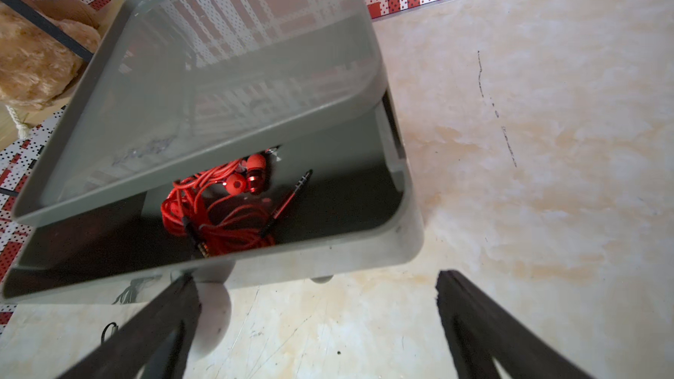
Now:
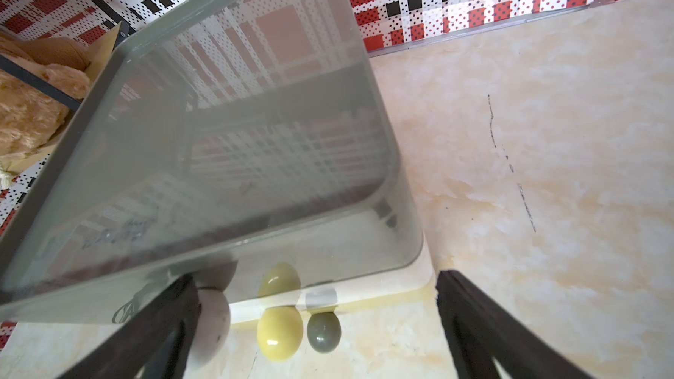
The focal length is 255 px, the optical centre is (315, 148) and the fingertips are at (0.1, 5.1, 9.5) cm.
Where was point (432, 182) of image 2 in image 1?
[423, 131]
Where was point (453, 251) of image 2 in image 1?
[440, 188]
